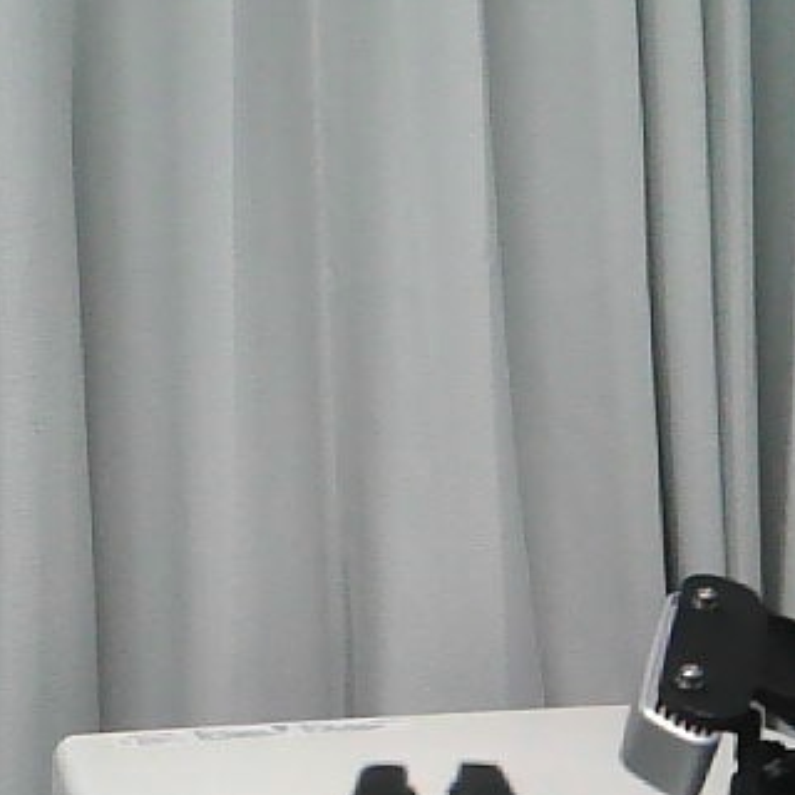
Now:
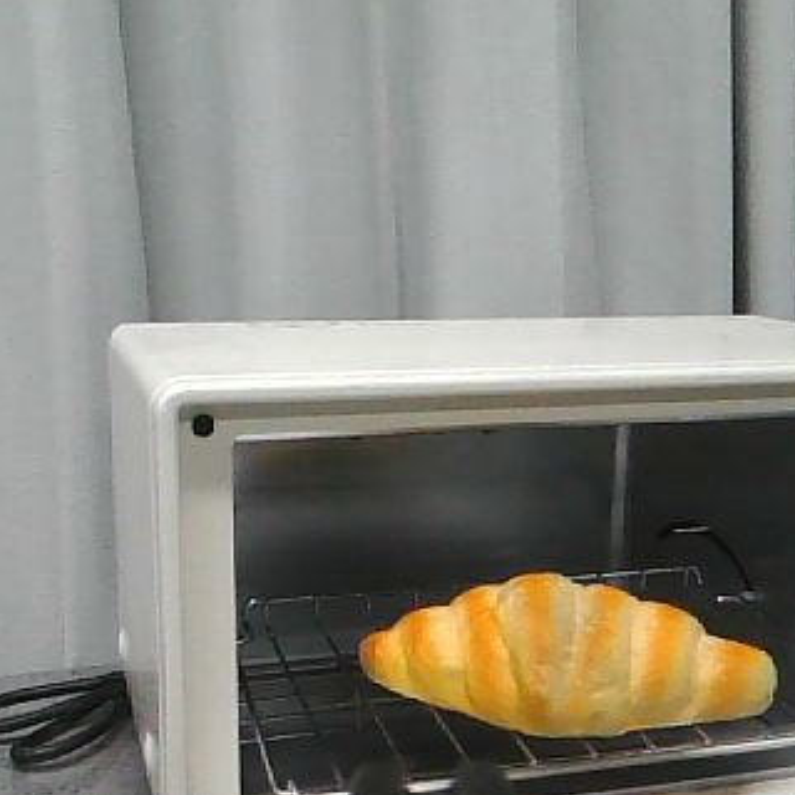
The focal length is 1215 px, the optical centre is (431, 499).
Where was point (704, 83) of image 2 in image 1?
[634, 465]
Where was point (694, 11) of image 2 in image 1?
[622, 403]
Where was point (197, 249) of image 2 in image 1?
[149, 630]
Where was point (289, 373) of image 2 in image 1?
out of view
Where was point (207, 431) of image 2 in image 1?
out of view
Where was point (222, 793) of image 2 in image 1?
out of view
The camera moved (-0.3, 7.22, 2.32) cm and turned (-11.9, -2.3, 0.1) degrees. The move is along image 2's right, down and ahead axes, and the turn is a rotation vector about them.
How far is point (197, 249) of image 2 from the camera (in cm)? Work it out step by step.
Same point in image 1: (149, 630)
Lens distortion: small
Without the rotation = (149, 630) rotated by (11.9, 2.3, -0.1) degrees = (200, 377)
Parallax in y = 377 - 249 = 128 px
Pixels from centre = 377 - 499 = -122 px
Depth = (focal length * move down - pixels from centre * move ahead) / parallax = (1215 * 7.22 - (-122) * 2.32) / 128 = (8772.3 - (-283.04)) / 128 = 9055.34 / 128 = 70.7 cm
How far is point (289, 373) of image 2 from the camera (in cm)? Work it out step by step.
Same point in image 1: out of view, so can't triangulate
Depth ≈ 42.6 cm
